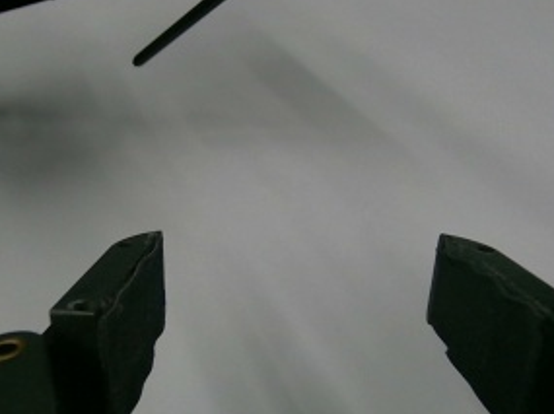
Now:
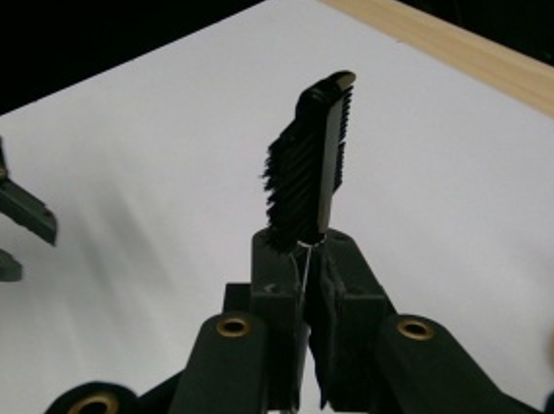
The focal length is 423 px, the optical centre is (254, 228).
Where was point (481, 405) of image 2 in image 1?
on the gripper
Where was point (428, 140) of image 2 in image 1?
[538, 45]
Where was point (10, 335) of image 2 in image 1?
[14, 229]
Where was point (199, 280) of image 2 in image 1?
[263, 176]
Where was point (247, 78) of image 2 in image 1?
out of view
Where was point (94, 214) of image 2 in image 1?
[124, 106]
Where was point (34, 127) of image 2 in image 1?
[50, 22]
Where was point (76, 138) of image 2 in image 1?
[102, 33]
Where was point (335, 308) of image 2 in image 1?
on the gripper
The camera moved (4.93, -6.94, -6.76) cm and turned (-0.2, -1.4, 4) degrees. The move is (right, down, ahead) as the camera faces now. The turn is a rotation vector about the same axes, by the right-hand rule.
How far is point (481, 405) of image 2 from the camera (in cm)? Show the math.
Match in image 1: it moves with the camera, so can't triangulate
Depth by eye ≈ 5.4 cm
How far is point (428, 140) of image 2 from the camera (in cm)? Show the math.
Match in image 1: (538, 45)
Lens distortion: small
Without the rotation = (538, 45) rotated by (0.2, 1.4, -4) degrees = (540, 20)
Parallax in y = 20 - 140 = -120 px
Pixels from centre = 20 - 228 = -208 px
Depth = (focal length · move down - pixels from centre · move ahead) / parallax = (423 · (-6.94) - (-208) · (-6.76)) / (-120) = (-2935.62 - 1406.08) / (-120) = -4341.7 / (-120) = 36.2 cm
